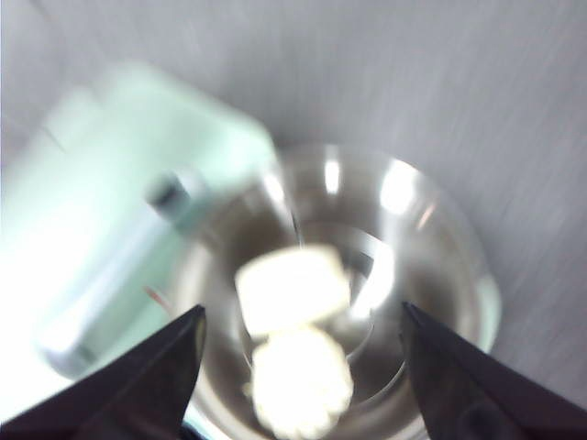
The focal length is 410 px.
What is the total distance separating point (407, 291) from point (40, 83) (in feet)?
1.575

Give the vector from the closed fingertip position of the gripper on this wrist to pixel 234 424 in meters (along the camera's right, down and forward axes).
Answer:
(-0.031, 0.065, 0.067)

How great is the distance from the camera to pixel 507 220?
0.356 meters

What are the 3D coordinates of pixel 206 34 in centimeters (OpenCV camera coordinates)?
(-11.0, -21.6, 48.7)

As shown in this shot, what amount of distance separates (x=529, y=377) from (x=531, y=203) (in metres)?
0.144

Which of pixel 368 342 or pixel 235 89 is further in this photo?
pixel 235 89

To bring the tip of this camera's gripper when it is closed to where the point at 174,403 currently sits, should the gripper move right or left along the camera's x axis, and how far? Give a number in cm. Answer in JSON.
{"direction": "left", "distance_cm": 3.1}

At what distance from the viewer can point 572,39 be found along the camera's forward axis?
0.427m

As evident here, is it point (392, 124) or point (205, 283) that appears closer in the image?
point (205, 283)

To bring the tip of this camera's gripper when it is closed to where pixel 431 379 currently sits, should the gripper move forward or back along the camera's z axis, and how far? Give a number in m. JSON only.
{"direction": "back", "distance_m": 0.026}

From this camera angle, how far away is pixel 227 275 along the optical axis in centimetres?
24.1

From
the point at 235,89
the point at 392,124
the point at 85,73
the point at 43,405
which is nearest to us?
the point at 43,405

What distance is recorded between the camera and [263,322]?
0.226 meters

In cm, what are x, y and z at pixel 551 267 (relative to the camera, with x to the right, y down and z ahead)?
(20.2, 3.9, 33.5)

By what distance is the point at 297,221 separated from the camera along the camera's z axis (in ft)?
0.834

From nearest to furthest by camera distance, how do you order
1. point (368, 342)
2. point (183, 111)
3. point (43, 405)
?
point (43, 405) → point (368, 342) → point (183, 111)

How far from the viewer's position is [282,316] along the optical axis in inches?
8.76

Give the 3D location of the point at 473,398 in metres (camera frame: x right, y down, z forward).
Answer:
(0.033, 0.034, 0.079)

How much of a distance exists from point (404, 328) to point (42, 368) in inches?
9.53

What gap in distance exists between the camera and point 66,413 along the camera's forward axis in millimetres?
70

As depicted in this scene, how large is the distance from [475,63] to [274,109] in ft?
0.698

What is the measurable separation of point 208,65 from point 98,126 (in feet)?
0.590

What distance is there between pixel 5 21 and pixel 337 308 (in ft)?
1.945

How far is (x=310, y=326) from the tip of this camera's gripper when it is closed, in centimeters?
10.5

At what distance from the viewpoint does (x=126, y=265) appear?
0.239 meters

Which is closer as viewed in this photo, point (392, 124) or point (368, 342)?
point (368, 342)

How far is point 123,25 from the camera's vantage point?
50.8 cm
